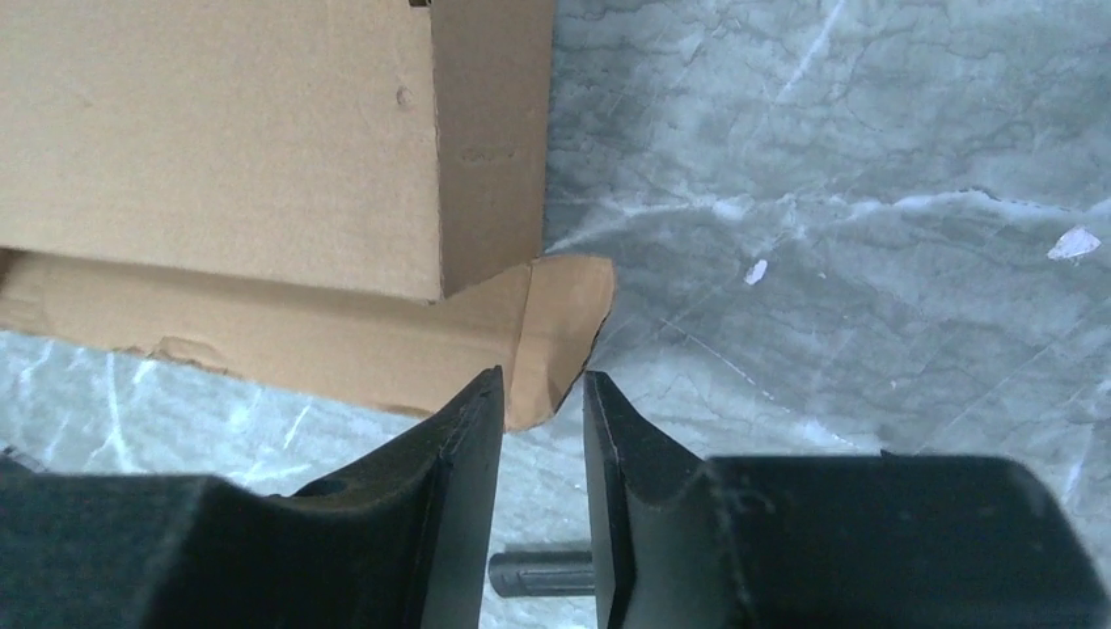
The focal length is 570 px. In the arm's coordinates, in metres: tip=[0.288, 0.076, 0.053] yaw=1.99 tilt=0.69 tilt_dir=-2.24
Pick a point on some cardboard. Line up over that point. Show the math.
Cardboard: at (368, 350)
Going straight down, the gripper lands at: (591, 338)
Offset right in the picture ~ -0.080 m
Offset up in the picture ~ -0.009 m
Picture right, in the arm's axes = (cos(yaw), sin(yaw)) = (cos(1.99), sin(1.99)) = (-0.407, 0.913)
Picture up, in the arm's axes = (-sin(yaw), cos(yaw)) = (-0.913, -0.407)
Move = offset right * picture right + offset up * picture up = -0.080 * (-0.407, 0.913) + (-0.009) * (-0.913, -0.407) = (0.041, -0.069) m
Goal = tip + move = (0.288, 0.076) + (0.041, -0.069) = (0.329, 0.007) m
Length of the move = sqrt(0.041**2 + (-0.069)**2) = 0.080 m
Lined up before the move (within 0.02 m)? 0.080 >= 0.02, so no
